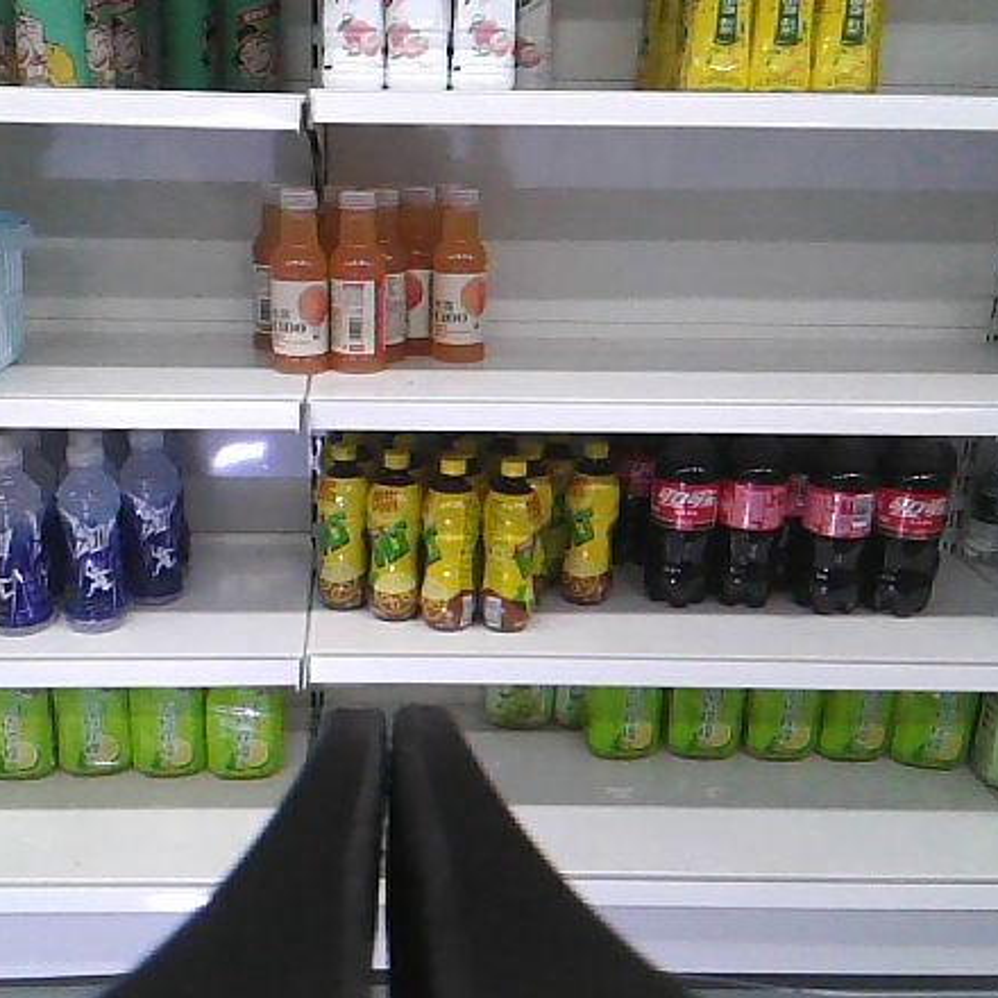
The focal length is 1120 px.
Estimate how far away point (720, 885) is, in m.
1.157
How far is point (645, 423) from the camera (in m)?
1.003
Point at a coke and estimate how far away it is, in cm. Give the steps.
Pixel: (915, 497)
Edge pixels: (876, 519), (943, 532)
Size in pixels = √((943 - 876)² + (532 - 519)²) = 68 px
Actual size ≈ 7.1 cm
Depth = focal length × actual size / size in pixels = 1120 × 7.1 / 68 = 116.9 cm
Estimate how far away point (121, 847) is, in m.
1.344
